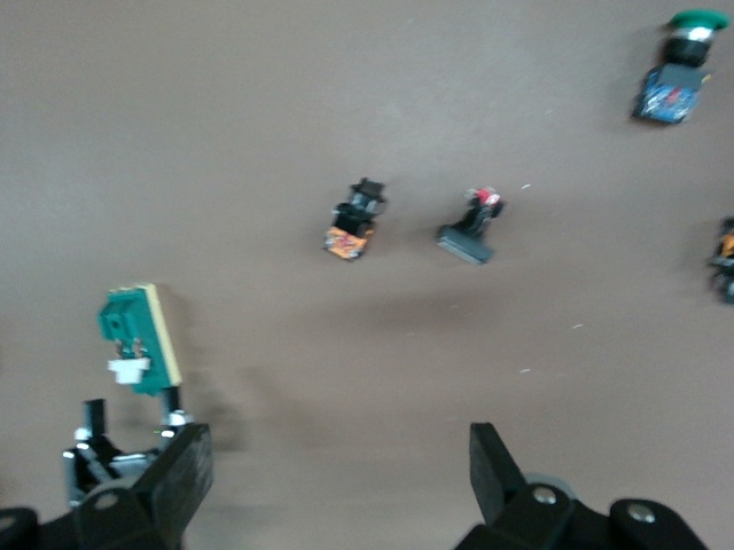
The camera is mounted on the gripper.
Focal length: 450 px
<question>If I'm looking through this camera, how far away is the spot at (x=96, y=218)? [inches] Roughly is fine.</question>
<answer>19</answer>
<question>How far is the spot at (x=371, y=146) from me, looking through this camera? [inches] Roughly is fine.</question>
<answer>16</answer>
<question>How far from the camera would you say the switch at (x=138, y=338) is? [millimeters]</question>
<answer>464</answer>
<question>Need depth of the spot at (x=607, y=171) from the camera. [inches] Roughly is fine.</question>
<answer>15</answer>
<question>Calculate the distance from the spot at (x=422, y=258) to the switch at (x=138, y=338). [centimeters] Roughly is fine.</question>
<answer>31</answer>
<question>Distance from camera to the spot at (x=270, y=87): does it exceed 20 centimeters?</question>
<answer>Yes.</answer>
